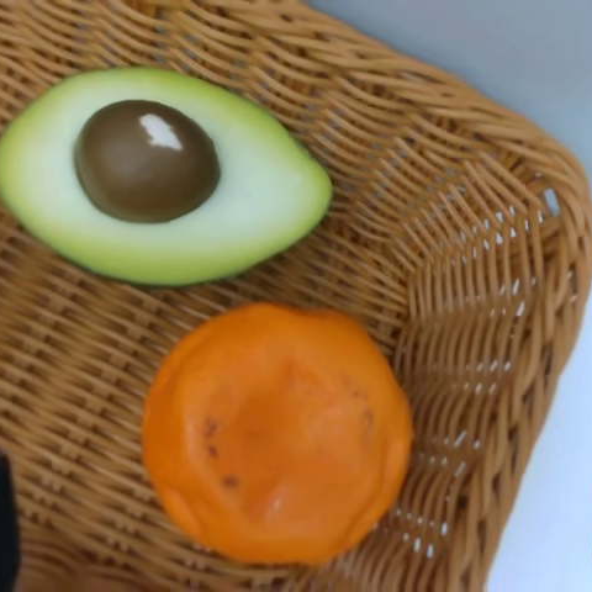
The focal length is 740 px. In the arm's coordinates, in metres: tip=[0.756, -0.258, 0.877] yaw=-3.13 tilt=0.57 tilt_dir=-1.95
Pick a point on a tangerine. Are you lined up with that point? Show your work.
Tangerine: at (275, 432)
Going straight down, the gripper lands at: (243, 461)
Gap right in the picture ≈ 0.008 m
Gap up in the picture ≈ 0.007 m
Picture right, in the arm's axes = (cos(yaw), sin(yaw)) = (cos(-3.13), sin(-3.13)) = (-1.000, -0.012)
Picture up, in the arm's axes = (-sin(yaw), cos(yaw)) = (0.012, -1.000)
Move = gap right × picture right + gap up × picture up = 0.008 × (-1.000, -0.012) + 0.007 × (0.012, -1.000) = (-0.008, -0.007) m
New position = tip + move = (0.756, -0.258) + (-0.008, -0.007) = (0.748, -0.265) m
Length of the move = √((-0.008)² + (-0.007)²) = 0.011 m
Lined up (within 0.02 m)? 0.011 < 0.02, so yes
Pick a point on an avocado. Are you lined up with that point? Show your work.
Avocado: at (160, 174)
Going straight down, the gripper lands at: (243, 461)
Gap right in the picture ≈ -0.021 m
Gap up in the picture ≈ 0.074 m
Picture right, in the arm's axes = (cos(yaw), sin(yaw)) = (cos(-3.13), sin(-3.13)) = (-1.000, -0.012)
Picture up, in the arm's axes = (-sin(yaw), cos(yaw)) = (0.012, -1.000)
Move = gap right × picture right + gap up × picture up = -0.021 × (-1.000, -0.012) + 0.074 × (0.012, -1.000) = (0.022, -0.074) m
New position = tip + move = (0.756, -0.258) + (0.022, -0.074) = (0.778, -0.332) m
Length of the move = √(0.022² + (-0.074)²) = 0.077 m
Lined up (within 0.02 m)? 0.077 ≥ 0.02, so no
